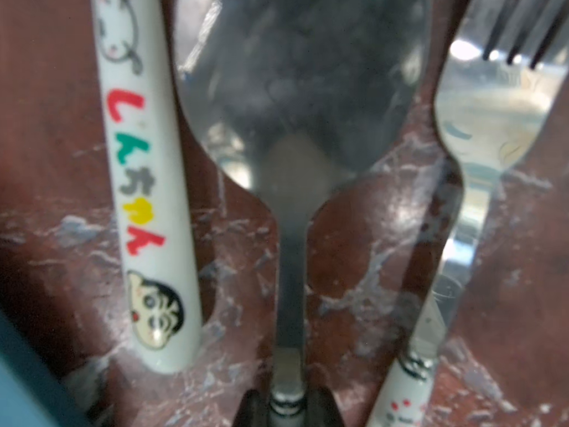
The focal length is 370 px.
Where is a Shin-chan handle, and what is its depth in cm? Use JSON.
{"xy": [145, 154], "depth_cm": 6.9}
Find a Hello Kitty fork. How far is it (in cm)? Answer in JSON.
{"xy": [490, 124], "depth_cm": 7.5}
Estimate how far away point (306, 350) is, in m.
0.098
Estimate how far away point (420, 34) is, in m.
0.069
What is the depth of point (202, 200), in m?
0.084
